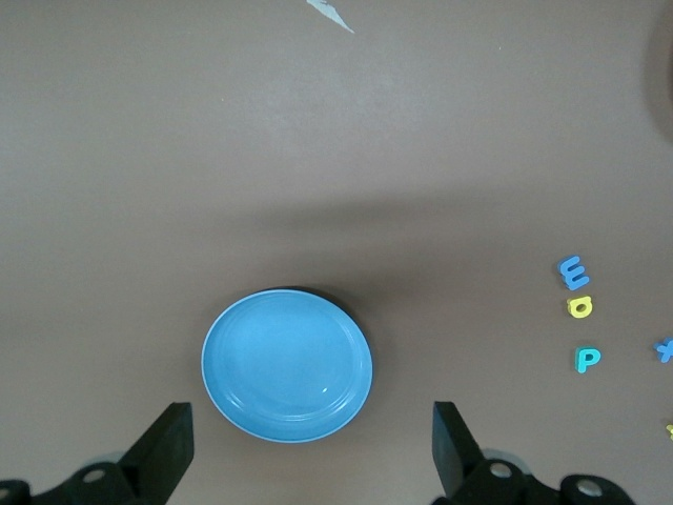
Prompt: I'm about to grab the blue plate. How wide is it? A rough figure will do.
Response: 197 millimetres

